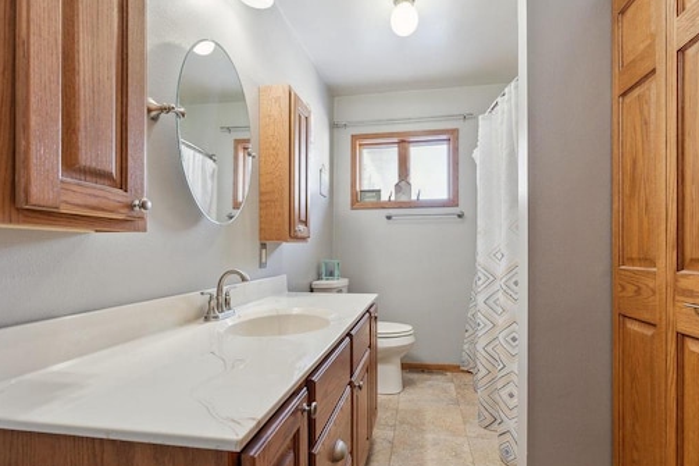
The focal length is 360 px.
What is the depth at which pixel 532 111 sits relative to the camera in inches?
54.7

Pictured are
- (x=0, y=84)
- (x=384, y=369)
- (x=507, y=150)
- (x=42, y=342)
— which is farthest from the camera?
(x=384, y=369)

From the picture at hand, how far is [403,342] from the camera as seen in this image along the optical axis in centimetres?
243

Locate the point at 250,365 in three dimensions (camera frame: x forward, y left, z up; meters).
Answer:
(0.77, 0.21, -0.28)

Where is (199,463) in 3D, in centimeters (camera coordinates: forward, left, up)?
(49, 20, -32)

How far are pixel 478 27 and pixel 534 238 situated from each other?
1.66m

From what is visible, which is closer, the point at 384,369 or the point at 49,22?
the point at 49,22

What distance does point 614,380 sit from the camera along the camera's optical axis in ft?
4.20

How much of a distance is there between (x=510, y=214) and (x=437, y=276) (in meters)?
1.19

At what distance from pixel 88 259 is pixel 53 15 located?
545 millimetres

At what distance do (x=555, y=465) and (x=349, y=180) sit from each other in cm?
250

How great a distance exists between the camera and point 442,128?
10.2ft

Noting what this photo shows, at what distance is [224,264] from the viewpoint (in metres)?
1.53

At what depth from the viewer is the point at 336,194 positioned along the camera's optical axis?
3292 millimetres

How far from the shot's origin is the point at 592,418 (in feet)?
4.28

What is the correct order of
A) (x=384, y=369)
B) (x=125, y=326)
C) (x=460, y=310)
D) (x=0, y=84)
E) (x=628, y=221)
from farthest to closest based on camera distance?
1. (x=460, y=310)
2. (x=384, y=369)
3. (x=628, y=221)
4. (x=125, y=326)
5. (x=0, y=84)

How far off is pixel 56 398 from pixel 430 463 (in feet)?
5.36

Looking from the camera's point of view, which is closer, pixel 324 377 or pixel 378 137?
pixel 324 377

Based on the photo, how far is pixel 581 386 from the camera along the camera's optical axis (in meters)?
1.32

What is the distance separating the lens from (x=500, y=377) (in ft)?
6.23

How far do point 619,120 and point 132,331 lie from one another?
1743 mm

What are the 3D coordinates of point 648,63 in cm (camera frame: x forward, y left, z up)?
(113, -95, 54)

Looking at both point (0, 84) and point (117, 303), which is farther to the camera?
point (117, 303)
